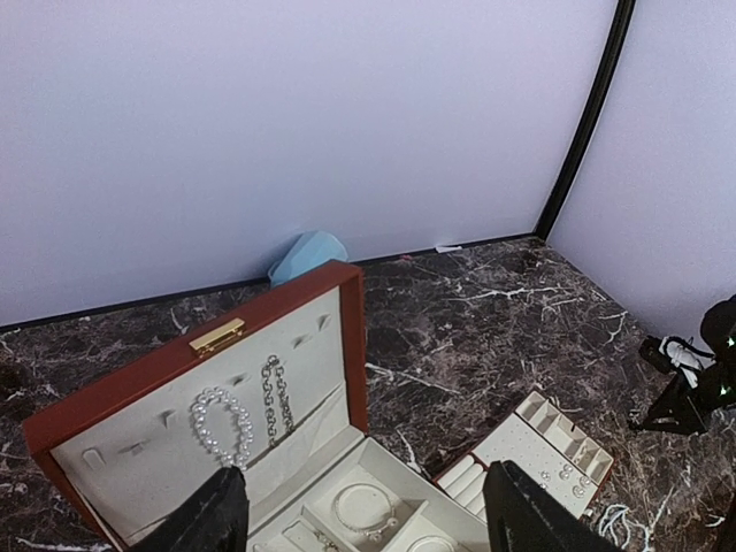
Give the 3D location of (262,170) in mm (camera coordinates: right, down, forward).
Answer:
(-128, -143, 505)

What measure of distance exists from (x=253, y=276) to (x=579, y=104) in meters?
0.785

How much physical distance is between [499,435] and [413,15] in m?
0.553

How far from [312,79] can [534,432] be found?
517mm

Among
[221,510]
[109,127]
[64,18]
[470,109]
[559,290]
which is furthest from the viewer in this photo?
[559,290]

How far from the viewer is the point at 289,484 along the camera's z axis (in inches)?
11.49

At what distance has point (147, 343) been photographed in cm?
44.7

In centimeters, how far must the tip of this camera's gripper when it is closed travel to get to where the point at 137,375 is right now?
13.8

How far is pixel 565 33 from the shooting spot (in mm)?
595

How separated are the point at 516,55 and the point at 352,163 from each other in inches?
14.30

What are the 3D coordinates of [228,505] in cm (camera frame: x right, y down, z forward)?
(-2.9, 5.0, 7.4)

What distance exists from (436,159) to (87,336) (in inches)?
23.68

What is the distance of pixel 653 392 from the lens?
530 millimetres

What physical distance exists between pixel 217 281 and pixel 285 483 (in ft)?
1.184

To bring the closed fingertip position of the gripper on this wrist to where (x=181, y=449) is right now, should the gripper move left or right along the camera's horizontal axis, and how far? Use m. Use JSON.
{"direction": "left", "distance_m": 0.110}

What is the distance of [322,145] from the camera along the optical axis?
20.67 inches

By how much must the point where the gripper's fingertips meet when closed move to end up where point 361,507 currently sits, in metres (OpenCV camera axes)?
(0.001, 0.167, 0.244)

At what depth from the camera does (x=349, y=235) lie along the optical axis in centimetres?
65.3

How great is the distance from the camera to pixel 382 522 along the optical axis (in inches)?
12.80

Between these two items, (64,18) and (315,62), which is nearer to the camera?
(64,18)

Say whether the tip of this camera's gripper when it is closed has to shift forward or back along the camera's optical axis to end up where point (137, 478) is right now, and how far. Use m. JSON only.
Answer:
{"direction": "forward", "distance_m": 0.093}

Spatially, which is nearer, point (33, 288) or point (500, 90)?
point (33, 288)

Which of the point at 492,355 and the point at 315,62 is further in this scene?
the point at 492,355

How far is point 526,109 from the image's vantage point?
67.3 centimetres

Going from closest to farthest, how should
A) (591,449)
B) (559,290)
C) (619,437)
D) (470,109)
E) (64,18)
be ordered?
(64,18)
(591,449)
(619,437)
(470,109)
(559,290)

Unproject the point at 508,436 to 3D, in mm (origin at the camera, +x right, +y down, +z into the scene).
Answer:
(174, 183, 410)

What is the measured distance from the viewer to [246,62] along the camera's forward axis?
40.5 centimetres
